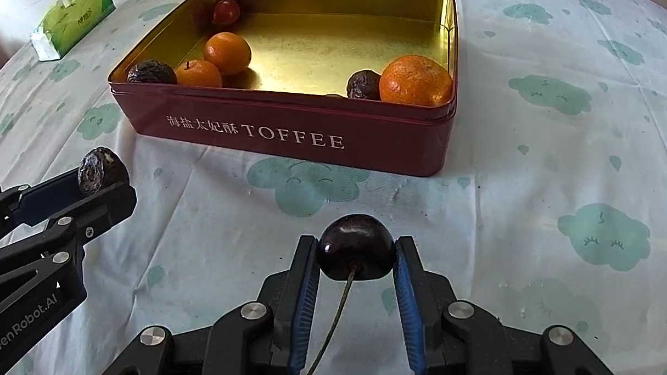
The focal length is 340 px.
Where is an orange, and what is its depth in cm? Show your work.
Position in the image: (413, 78)
Endpoints: (381, 76), (452, 84)
Apparent size = sqrt((452 - 381)**2 + (84 - 76)**2) = 71 px
True size ~ 3.9 cm
Distance = focal length * true size / apparent size = 340 * 3.9 / 71 = 18.7 cm
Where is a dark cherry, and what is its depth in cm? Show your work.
Position in the image: (355, 239)
Endpoints: (318, 247), (394, 246)
Apparent size = sqrt((394 - 318)**2 + (247 - 246)**2) = 76 px
True size ~ 2.6 cm
Distance = focal length * true size / apparent size = 340 * 2.6 / 76 = 11.6 cm
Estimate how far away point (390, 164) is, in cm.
18.6
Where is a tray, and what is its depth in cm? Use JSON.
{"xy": [312, 26], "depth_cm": 29.7}
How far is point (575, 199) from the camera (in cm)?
17.3
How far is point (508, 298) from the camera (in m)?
0.142
